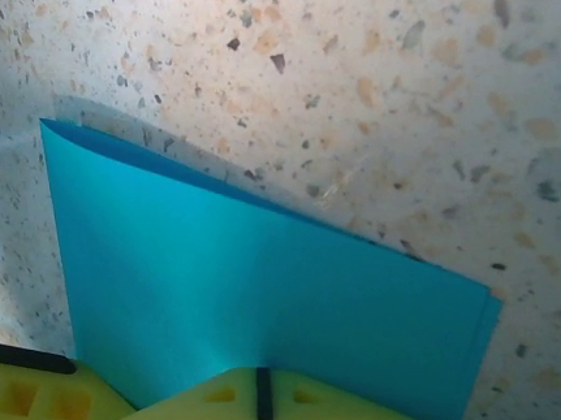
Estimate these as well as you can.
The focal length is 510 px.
<question>Which of the point at x=273, y=48 and the point at x=20, y=96 is at the front, depth-wise?
A) the point at x=273, y=48 B) the point at x=20, y=96</question>
<answer>A</answer>
<question>Can you see whether the point at x=400, y=202 or the point at x=7, y=193 is farther from the camera?
A) the point at x=7, y=193 B) the point at x=400, y=202</question>
<answer>A</answer>
<question>Depth reading at the point at x=427, y=128?
A) 87 millimetres B) 61 millimetres</question>
<answer>B</answer>
<question>Find the depth of the point at x=409, y=372.
A) 74 millimetres B) 36 millimetres C) 150 millimetres</question>
<answer>A</answer>
<question>How far back from the lens is the point at x=280, y=259?
A) 81 millimetres B) 158 millimetres</question>
<answer>A</answer>
<question>Calculate the distance from the point at x=273, y=48 to the point at x=280, y=259.
A) 15 millimetres B) 32 millimetres C) 67 millimetres D) 7 millimetres</question>
<answer>B</answer>
